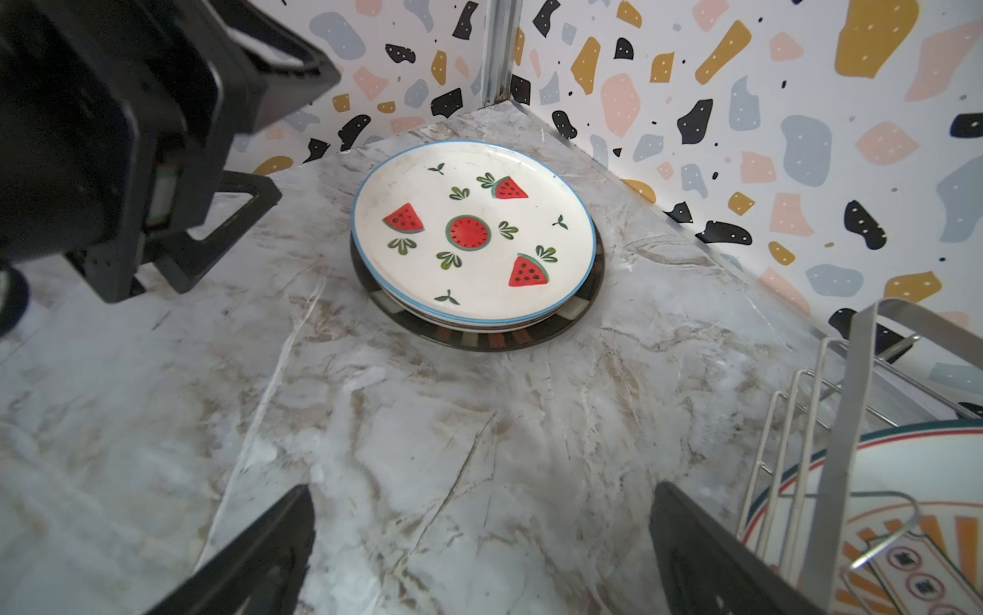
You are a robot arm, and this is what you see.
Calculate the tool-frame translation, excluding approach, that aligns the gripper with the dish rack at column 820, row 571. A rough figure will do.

0.12 m to the right; 0.05 m down

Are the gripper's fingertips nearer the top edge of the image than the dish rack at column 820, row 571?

yes

